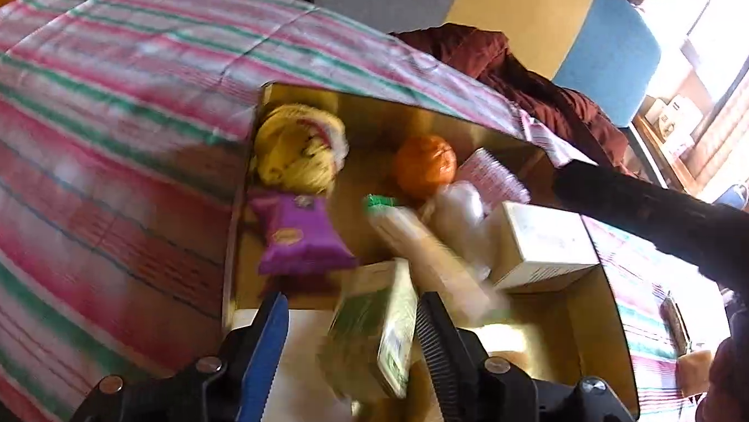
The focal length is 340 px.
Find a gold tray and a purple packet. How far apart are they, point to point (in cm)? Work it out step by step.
Gold tray: pixel (570, 333), depth ≈ 23.9 cm
Purple packet: pixel (305, 242), depth ≈ 18.6 cm
Gap across the image ≈ 23.4 cm
Depth gap = 23.9 − 18.6 = 5.3 cm
Total distance = √(gap across the image² + depth gap²) = √(23.4² + 5.3²) = 24.0 cm
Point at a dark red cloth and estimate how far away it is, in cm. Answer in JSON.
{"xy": [468, 50], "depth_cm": 53.9}
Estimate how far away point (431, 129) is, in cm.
28.6
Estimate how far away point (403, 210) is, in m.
0.210
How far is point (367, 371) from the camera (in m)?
0.124
